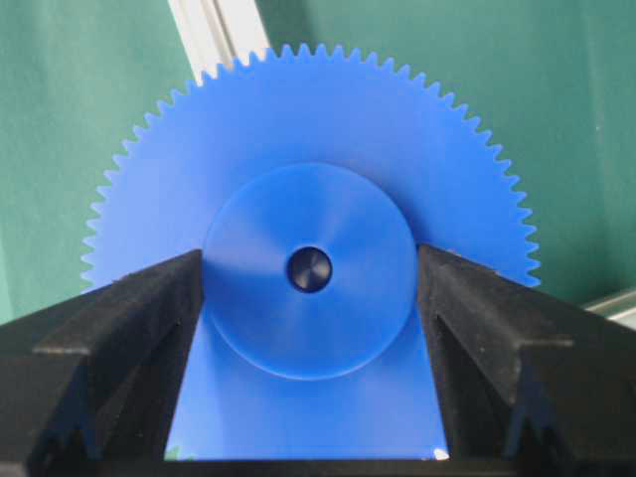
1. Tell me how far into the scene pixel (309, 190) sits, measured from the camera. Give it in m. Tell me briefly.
The scene depth at pixel (309, 190) is 0.158 m.
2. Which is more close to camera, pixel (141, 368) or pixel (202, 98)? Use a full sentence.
Between pixel (141, 368) and pixel (202, 98), the one more in the foreground is pixel (141, 368).
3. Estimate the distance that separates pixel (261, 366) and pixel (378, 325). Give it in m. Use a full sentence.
Measured point to point, pixel (261, 366) and pixel (378, 325) are 0.031 m apart.
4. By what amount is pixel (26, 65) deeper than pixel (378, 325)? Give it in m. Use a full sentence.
The difference in camera distance, pixel (26, 65) minus pixel (378, 325), is 0.070 m.
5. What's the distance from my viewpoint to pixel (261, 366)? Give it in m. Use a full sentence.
In this image, the depth of pixel (261, 366) is roughly 0.163 m.
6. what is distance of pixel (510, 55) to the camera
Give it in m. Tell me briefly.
Pixel (510, 55) appears at a camera distance of 0.244 m.
